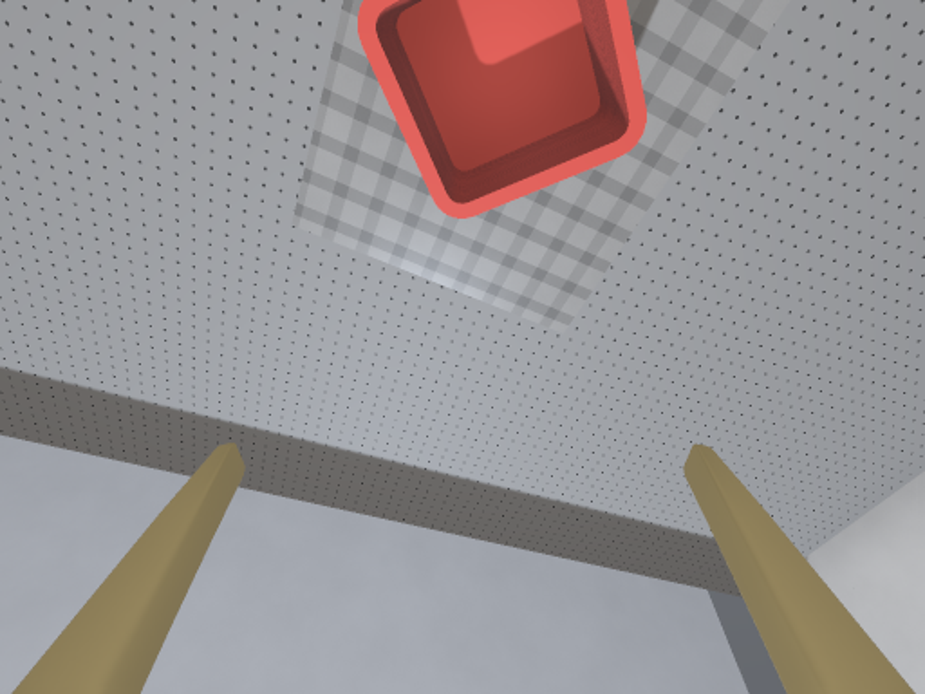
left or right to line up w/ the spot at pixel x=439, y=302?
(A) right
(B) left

B

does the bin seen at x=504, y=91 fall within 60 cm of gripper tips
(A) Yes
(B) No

A

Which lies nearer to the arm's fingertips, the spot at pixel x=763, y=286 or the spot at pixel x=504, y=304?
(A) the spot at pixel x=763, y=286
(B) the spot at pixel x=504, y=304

B

